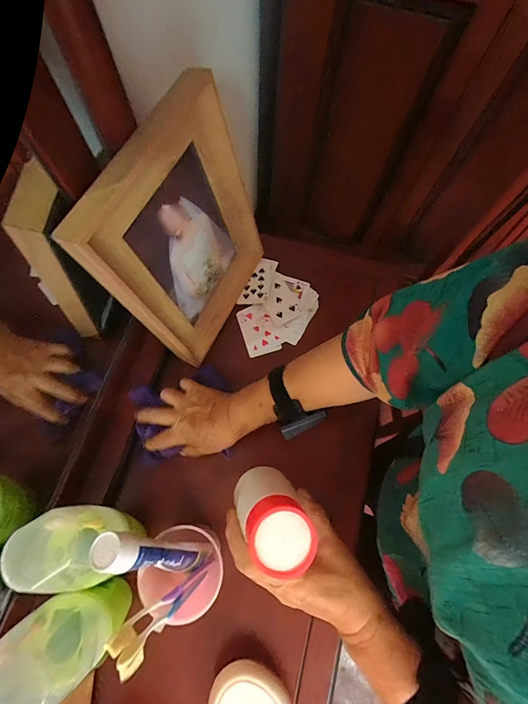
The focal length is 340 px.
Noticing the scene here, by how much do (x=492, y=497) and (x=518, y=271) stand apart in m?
0.150

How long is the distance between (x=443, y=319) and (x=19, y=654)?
0.475 m

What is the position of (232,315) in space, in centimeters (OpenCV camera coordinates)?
(-5.5, -6.5, 60.0)

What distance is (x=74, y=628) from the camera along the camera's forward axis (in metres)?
0.348

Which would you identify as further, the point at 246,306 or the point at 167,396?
the point at 246,306

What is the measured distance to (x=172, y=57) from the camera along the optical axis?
0.837 metres

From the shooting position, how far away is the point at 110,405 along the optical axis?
1.684 feet

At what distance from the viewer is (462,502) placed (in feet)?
0.798

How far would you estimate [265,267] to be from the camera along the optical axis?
2.049ft

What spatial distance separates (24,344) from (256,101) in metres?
0.949

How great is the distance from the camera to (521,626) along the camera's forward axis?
0.662 ft

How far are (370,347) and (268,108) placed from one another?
969mm

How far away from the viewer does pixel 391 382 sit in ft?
1.127

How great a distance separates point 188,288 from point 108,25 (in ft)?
2.472

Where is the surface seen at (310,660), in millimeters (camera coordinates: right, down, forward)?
(62, 414, 459)

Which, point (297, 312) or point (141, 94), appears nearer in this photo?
point (297, 312)

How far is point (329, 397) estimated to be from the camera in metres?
0.410

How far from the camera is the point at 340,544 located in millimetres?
334

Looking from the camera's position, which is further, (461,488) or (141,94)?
(141,94)

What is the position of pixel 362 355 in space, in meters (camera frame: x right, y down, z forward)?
(0.104, 0.004, 0.359)

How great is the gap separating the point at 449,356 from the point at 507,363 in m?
0.052

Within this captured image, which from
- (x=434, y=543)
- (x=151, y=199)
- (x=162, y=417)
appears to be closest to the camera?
(x=434, y=543)

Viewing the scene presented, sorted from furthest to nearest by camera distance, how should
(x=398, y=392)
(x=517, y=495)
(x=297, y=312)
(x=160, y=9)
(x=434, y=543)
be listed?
(x=160, y=9)
(x=297, y=312)
(x=398, y=392)
(x=434, y=543)
(x=517, y=495)
